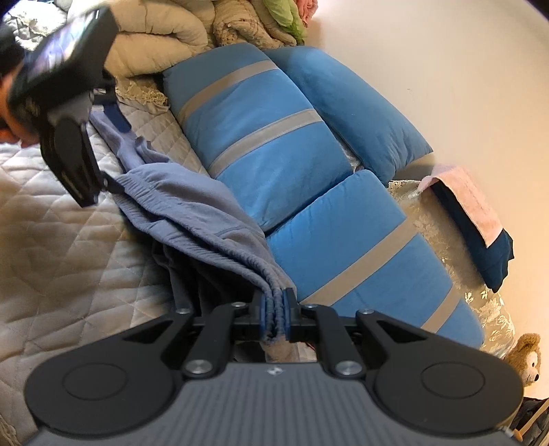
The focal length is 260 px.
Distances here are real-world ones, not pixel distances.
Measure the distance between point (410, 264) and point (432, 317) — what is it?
0.14 metres

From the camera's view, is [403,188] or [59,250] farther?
[403,188]

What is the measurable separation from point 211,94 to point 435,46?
0.95 meters

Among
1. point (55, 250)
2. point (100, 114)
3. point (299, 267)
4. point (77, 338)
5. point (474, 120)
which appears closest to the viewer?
point (77, 338)

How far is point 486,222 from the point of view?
1.603 feet

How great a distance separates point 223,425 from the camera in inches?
1.48

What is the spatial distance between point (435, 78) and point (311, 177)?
75.0 centimetres

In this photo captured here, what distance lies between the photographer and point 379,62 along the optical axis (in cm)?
81.3

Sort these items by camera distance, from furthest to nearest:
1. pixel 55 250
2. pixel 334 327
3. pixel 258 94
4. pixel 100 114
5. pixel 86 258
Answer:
pixel 258 94 > pixel 100 114 > pixel 86 258 > pixel 55 250 > pixel 334 327

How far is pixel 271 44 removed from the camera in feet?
2.50

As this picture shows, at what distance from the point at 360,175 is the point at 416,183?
0.633ft

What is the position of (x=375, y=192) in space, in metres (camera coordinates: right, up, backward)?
(0.240, 0.093, -0.559)

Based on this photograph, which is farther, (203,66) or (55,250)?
(203,66)

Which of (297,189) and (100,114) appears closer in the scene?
(100,114)

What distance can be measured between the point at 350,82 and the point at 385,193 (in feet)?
1.31

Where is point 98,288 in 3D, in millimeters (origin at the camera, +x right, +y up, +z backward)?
(-165, -54, -197)

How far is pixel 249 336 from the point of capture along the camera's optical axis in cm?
9.0

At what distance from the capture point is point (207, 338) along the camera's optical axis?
0.225 feet

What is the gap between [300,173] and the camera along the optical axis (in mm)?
575

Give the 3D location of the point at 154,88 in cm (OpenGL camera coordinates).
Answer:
(-35.3, 42.8, -61.3)

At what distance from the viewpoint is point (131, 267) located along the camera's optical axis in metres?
0.25

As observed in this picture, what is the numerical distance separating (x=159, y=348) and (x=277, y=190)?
20.54 inches

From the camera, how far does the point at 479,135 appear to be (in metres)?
0.67
